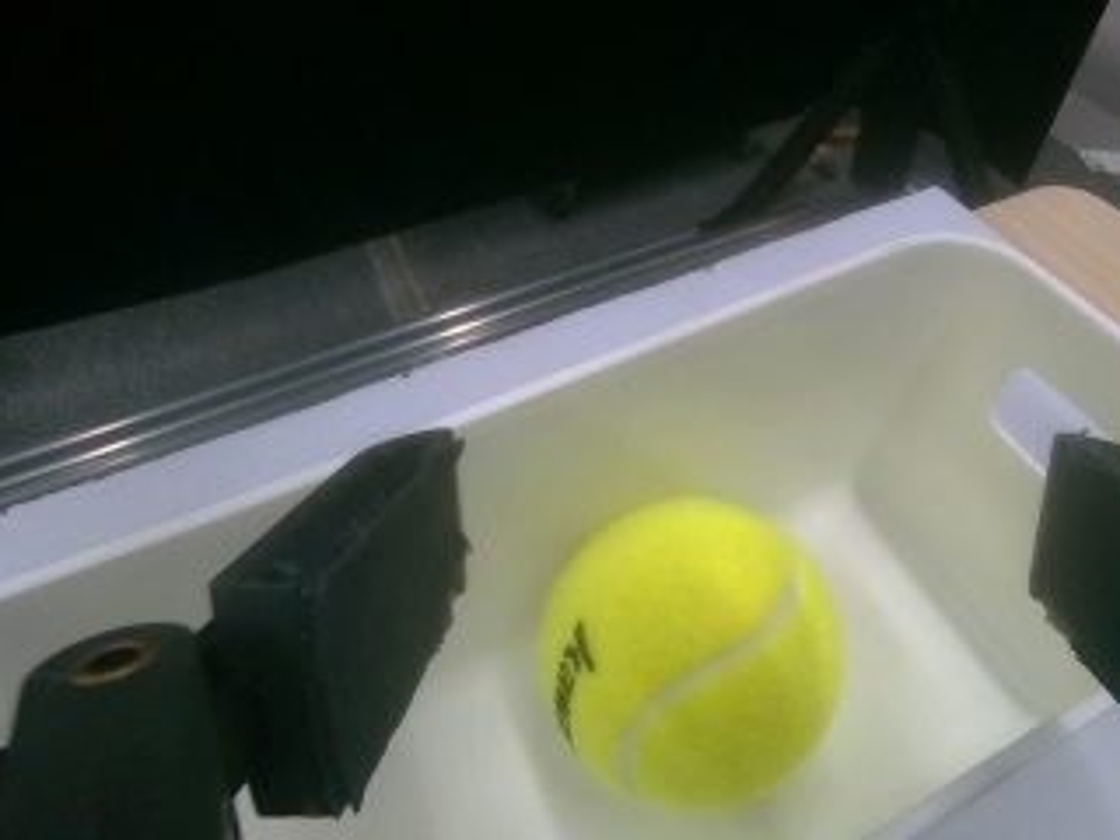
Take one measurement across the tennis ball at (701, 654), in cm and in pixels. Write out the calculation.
Real size ≈ 6.4 cm
Opposite edges: (544, 654), (841, 654)
Size in the image = 841 - 544 = 297 px
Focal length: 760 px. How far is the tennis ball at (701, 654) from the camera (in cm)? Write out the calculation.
Depth = focal length * real size / size in the image = 760 * 6.4 / 297 = 16.4 cm
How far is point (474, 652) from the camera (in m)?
0.20
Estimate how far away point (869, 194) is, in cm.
145.0
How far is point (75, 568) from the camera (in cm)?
12.1
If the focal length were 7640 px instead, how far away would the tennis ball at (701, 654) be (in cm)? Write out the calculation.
Depth = focal length * real size / size in the image = 7640 * 6.4 / 297 = 164.6 cm
